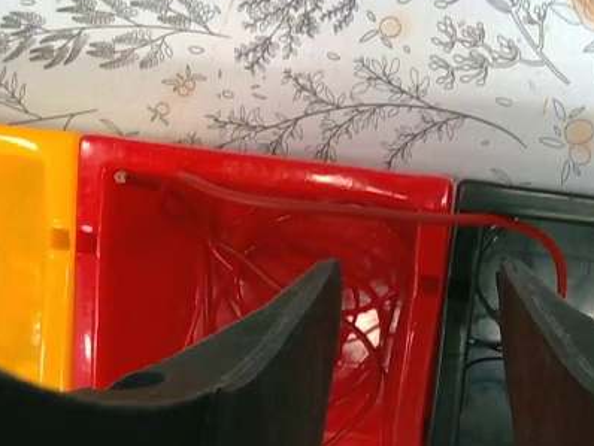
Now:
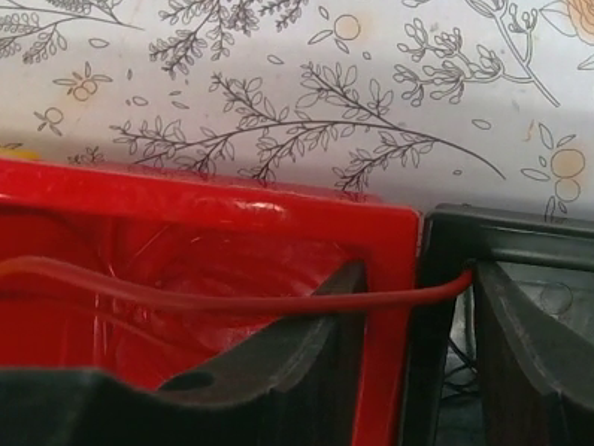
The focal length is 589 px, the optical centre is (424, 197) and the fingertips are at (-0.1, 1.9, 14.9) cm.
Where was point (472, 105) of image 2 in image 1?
[495, 86]
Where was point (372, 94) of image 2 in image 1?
[412, 80]
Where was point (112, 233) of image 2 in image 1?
[211, 209]
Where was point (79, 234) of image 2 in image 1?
[189, 208]
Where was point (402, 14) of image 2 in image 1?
[434, 13]
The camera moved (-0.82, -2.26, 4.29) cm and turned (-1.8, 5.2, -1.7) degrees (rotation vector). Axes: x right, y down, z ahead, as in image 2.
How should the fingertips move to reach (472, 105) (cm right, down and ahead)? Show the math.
Same point in image 1: (495, 86)
Lens distortion: small
Without the rotation = (495, 86) rotated by (1.8, -5.2, 1.7) degrees = (445, 69)
Shift in y = 69 − 105 = -36 px
Pixels from centre = 69 − 197 = -128 px
Depth = (focal length × move down − pixels from centre × move ahead) ÷ shift = (589 × (-2.26) − (-128) × 4.29) ÷ (-36) = (-1331.14 − (-549.12)) ÷ (-36) = -782.02 ÷ (-36) = 21.7 cm
Right of the camera = (x − centre x) × depth ÷ focal length = (472 − 424) × 21.7 ÷ 589 = 1.8 cm
Down from the camera = (y − centre y) × depth ÷ focal length = (105 − 197) × 21.7 ÷ 589 = -3.4 cm
From the fingertips = (right, down, depth) − fingertips = (1.8, -3.4, 21.7) − (-0.1, 1.9, 14.9) = (1.9, -5.3, 6.8) cm
Between the fingers? no
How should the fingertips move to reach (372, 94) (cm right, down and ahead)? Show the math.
Same point in image 1: (412, 80)
Lens distortion: small
Without the rotation = (412, 80) rotated by (1.8, -5.2, 1.7) degrees = (362, 59)
Shift in y = 59 − 94 = -35 px
Pixels from centre = 59 − 197 = -138 px
Depth = (focal length × move down − pixels from centre × move ahead) ÷ shift = (589 × (-2.26) − (-138) × 4.29) ÷ (-35) = (-1331.14 − (-592.02)) ÷ (-35) = -739.12 ÷ (-35) = 21.1 cm
Right of the camera = (x − centre x) × depth ÷ focal length = (372 − 424) × 21.1 ÷ 589 = -1.9 cm
Down from the camera = (y − centre y) × depth ÷ focal length = (94 − 197) × 21.1 ÷ 589 = -3.7 cm
From the fingertips = (right, down, depth) − fingertips = (-1.9, -3.7, 21.1) − (-0.1, 1.9, 14.9) = (-1.8, -5.6, 6.2) cm
Between the fingers? no
